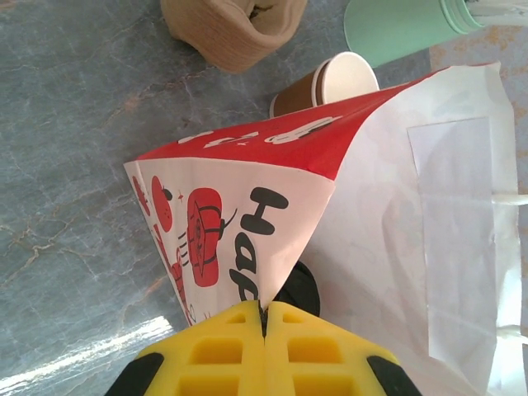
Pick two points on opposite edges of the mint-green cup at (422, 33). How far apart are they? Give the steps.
Actual size ≈ 15.6 cm
Opposite edges: (345, 33), (469, 33)
Apparent size = 469 − 345 = 124 px
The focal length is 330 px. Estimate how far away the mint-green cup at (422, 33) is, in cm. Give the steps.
Distance = focal length × actual size / apparent size = 330 × 15.6 / 124 = 41.5 cm
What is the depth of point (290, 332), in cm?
7.2
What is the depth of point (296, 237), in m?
0.09
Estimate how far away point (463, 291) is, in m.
0.18
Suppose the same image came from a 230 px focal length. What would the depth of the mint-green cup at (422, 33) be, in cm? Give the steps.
Distance = focal length × actual size / apparent size = 230 × 15.6 / 124 = 28.9 cm
